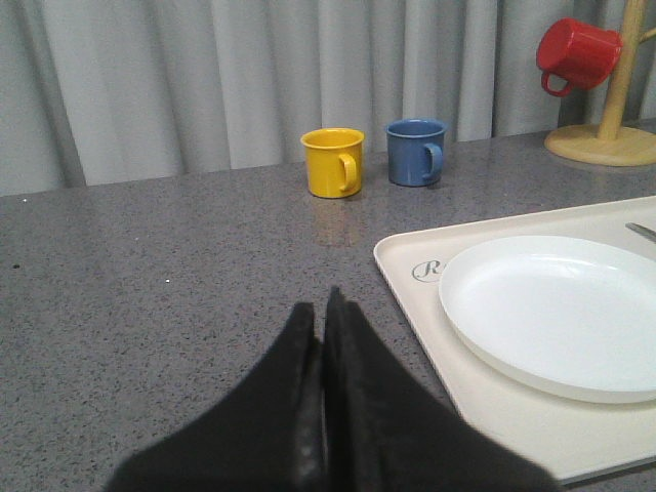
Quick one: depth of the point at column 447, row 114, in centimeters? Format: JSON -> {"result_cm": 77.8}
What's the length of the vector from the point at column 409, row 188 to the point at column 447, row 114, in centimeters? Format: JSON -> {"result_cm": 20.3}
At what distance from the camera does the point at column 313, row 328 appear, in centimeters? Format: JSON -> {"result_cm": 11.0}
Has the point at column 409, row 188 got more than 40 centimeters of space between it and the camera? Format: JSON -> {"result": true}
